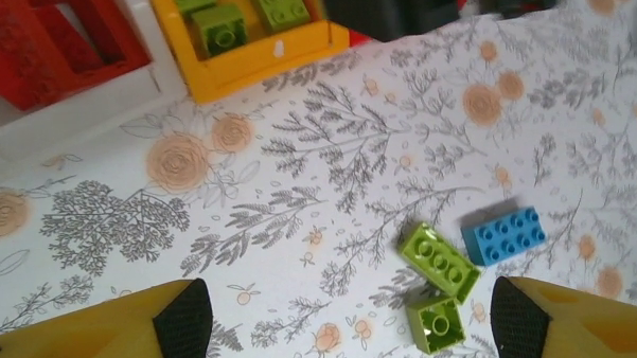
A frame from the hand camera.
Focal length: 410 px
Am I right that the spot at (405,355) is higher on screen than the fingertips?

no

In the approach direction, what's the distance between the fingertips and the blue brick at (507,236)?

0.196 m

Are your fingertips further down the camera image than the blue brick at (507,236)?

yes

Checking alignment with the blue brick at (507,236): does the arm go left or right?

right

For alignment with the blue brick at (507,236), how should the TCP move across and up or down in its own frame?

right 0.129 m, down 0.137 m

